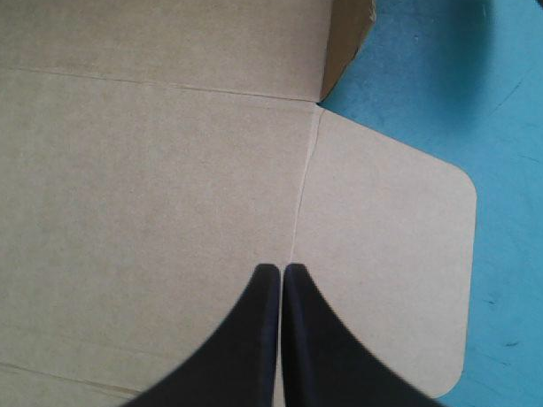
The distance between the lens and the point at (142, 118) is twenty-seven centimetres.
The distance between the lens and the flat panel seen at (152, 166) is twenty-seven centimetres.
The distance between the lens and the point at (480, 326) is twenty-four centimetres.
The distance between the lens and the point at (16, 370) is twenty-five centimetres.
